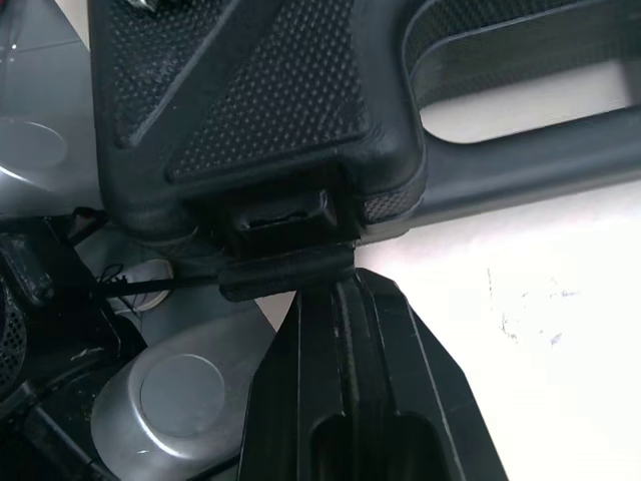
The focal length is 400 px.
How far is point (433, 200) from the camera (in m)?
0.079
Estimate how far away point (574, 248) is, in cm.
10.8
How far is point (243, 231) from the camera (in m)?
0.065
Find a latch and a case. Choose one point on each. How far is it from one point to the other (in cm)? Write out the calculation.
Latch: at (284, 212), depth ≈ 6.3 cm
Case: at (271, 99), depth ≈ 6.0 cm
Offset across the image ≈ 1.7 cm
Depth offset = 6.3 - 6.0 = 0.3 cm
Total distance = sqrt(offset across the image^2 + depth offset^2) = sqrt(1.7^2 + 0.3^2) = 1.7 cm
